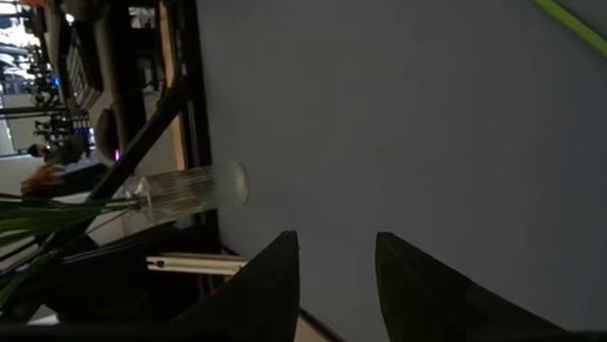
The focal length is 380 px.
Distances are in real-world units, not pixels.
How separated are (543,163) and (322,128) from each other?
0.170 meters

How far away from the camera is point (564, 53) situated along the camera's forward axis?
16.0 centimetres

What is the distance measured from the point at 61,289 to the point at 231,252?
212mm

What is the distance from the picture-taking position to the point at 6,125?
351.9cm

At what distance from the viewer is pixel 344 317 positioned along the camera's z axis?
333mm

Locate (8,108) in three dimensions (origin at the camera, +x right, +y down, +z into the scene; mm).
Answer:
(-2672, -564, 3455)

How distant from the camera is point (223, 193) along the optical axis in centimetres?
44.3

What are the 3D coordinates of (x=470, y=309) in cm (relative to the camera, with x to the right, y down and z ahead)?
(2.8, 2.3, 6.3)

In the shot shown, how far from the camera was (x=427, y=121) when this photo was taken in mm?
224

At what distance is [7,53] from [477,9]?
4.226 metres

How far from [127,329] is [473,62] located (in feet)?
0.662

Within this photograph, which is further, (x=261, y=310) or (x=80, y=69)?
(x=80, y=69)

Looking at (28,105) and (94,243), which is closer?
(94,243)

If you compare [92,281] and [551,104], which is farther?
[92,281]

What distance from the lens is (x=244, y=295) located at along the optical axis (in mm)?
67

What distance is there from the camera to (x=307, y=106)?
32.5 cm

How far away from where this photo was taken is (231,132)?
0.466 meters
